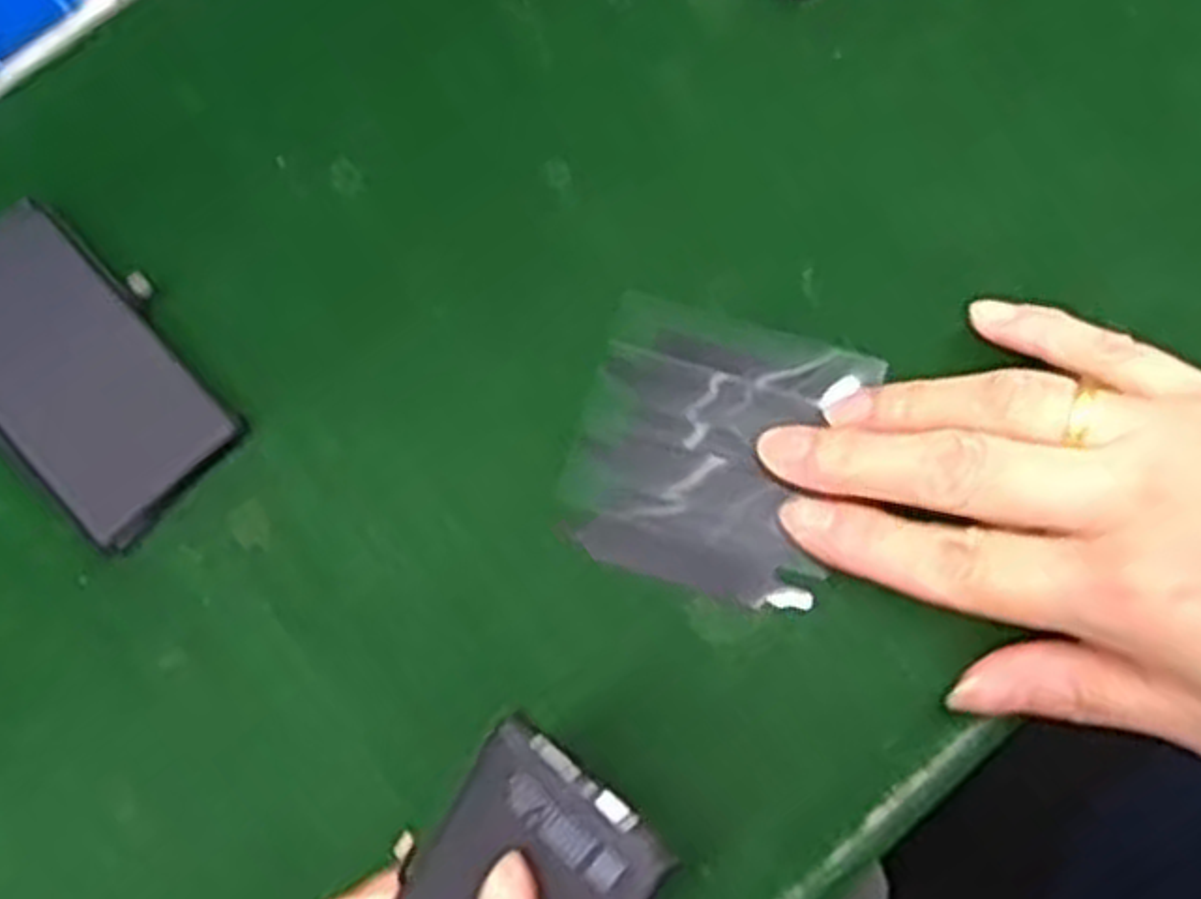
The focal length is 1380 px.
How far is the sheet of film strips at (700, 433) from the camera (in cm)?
33.4
